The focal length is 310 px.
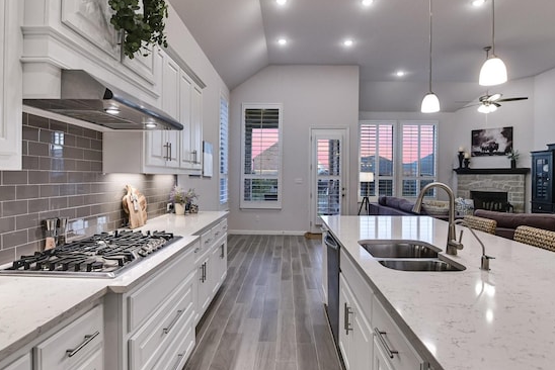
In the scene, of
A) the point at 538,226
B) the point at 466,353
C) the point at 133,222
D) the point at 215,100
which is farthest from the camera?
the point at 215,100

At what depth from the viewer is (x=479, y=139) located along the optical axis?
8330mm

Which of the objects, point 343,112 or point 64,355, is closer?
point 64,355

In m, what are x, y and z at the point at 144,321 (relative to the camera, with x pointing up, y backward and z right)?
(-0.62, -1.45, -0.60)

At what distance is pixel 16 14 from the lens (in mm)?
1119

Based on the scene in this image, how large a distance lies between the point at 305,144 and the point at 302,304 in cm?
424

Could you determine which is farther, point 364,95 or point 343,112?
point 364,95

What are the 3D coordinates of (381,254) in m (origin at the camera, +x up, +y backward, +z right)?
(-0.46, -2.11, 0.70)

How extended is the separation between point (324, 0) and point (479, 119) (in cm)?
635

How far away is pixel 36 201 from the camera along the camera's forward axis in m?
1.60

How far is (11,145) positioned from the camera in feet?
3.62

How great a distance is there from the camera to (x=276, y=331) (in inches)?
106

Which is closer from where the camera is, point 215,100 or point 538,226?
point 538,226

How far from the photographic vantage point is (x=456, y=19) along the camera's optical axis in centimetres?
466

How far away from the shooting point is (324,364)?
88.0 inches

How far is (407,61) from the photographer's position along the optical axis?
645 cm

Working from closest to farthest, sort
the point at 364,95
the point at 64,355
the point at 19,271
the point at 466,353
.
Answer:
1. the point at 466,353
2. the point at 64,355
3. the point at 19,271
4. the point at 364,95

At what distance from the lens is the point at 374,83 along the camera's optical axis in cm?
797

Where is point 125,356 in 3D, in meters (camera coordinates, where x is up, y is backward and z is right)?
(-0.68, -1.28, -0.61)

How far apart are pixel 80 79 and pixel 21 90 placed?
0.65ft

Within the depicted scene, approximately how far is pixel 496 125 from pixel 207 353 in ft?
29.1

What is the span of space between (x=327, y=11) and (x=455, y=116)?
240 inches

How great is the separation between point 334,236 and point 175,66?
6.48ft
